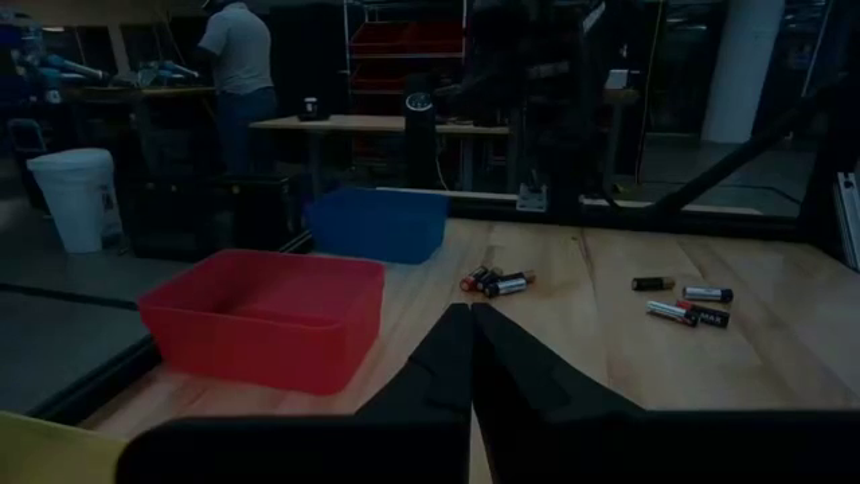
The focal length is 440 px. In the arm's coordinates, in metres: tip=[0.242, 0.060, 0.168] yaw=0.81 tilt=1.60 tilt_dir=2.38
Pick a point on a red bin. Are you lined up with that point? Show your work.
Red bin: pixel (258, 303)
Where the gripper would land, going straight down: below the image
Error right in the image ~ -0.191 m
Error up in the image ~ 0.308 m
Image right, in the arm's axes = (cos(yaw), sin(yaw)) = (cos(0.81), sin(0.81)) = (0.689, 0.724)
Image up, in the arm's axes = (-sin(yaw), cos(yaw)) = (-0.724, 0.689)
Move = error right * image right + error up * image up = -0.191 * (0.689, 0.724) + 0.308 * (-0.724, 0.689) = (-0.355, 0.074) m
Goal = tip + move = (0.242, 0.060) + (-0.355, 0.074) = (-0.113, 0.134) m
Length of the move = sqrt((-0.355)**2 + 0.074**2) = 0.363 m
Lined up (within 0.02 m)? 0.363 >= 0.02, so no
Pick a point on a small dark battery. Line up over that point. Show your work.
Small dark battery: pixel (708, 316)
Where the gripper would land, going straight down: below the image
Error right in the image ~ 0.273 m
Error up in the image ~ 0.304 m
Image right, in the arm's axes = (cos(yaw), sin(yaw)) = (cos(0.81), sin(0.81)) = (0.689, 0.724)
Image up, in the arm's axes = (-sin(yaw), cos(yaw)) = (-0.724, 0.689)
Move = error right * image right + error up * image up = 0.273 * (0.689, 0.724) + 0.304 * (-0.724, 0.689) = (-0.032, 0.407) m
Goal = tip + move = (0.242, 0.060) + (-0.032, 0.407) = (0.210, 0.467) m
Length of the move = sqrt((-0.032)**2 + 0.407**2) = 0.408 m
Already lined up (within 0.02 m)? 0.408 >= 0.02, so no
